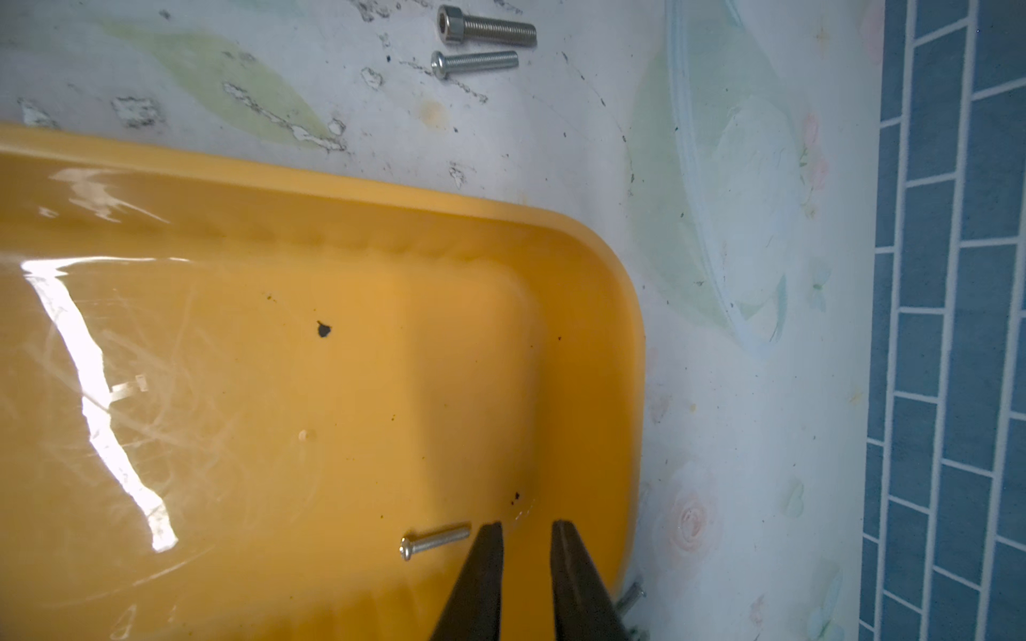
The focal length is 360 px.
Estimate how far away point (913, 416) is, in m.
0.404
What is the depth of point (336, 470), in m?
0.157
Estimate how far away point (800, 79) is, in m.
0.297
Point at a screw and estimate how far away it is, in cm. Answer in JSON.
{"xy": [436, 541], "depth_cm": 17.9}
